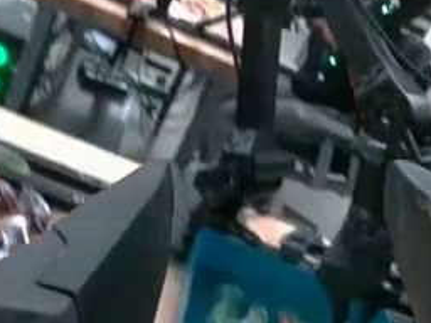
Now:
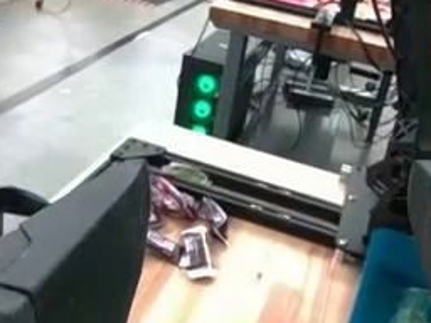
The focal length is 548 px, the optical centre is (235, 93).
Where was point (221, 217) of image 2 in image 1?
[43, 210]
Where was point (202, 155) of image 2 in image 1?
[20, 141]
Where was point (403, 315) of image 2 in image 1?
[218, 310]
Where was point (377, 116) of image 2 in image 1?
[165, 110]
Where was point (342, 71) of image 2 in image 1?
[137, 61]
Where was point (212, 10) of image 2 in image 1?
out of view
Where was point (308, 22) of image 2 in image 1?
[124, 11]
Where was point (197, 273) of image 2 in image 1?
hidden
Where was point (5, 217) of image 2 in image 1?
out of view
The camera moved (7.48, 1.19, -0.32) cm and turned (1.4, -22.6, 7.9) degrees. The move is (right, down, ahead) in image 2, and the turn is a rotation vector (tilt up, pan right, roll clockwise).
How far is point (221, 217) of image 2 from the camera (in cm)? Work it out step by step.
In image 1: (43, 210)
Lens distortion: small
Corrected for the turn = (43, 210) rotated by (-1.4, 22.6, -7.9) degrees = (283, 228)
Shift in x = 283 - 221 = 62 px
Pixels from centre = 283 - 235 = 48 px
Depth = (focal length × move right - pixels from centre × move ahead) / shift = (548 × 7.48 - 48 × (-0.32)) / 62 = (4099.04 - (-15.36)) / 62 = 4114.4 / 62 = 66.4 cm
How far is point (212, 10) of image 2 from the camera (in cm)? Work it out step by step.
In image 1: out of view, so can't triangulate
Estimated depth ≈ 172.6 cm
